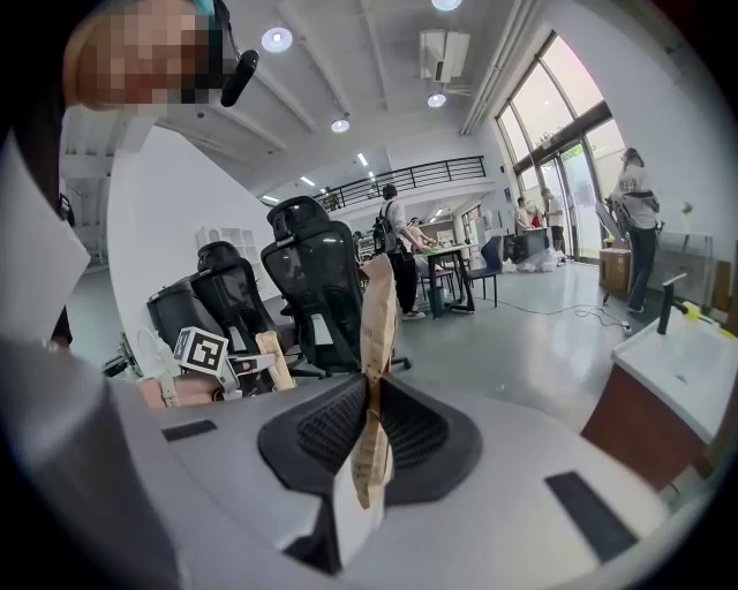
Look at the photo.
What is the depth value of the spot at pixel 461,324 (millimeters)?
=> roughly 1638 millimeters
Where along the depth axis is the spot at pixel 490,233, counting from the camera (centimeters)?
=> roughly 445.9 centimeters
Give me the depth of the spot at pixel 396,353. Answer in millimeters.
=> roughly 1441 millimeters
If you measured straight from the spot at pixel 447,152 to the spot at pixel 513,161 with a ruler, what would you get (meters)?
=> roughly 1.974 meters
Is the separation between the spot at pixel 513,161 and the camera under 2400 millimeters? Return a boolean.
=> false
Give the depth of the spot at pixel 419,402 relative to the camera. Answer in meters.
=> roughly 0.071 meters
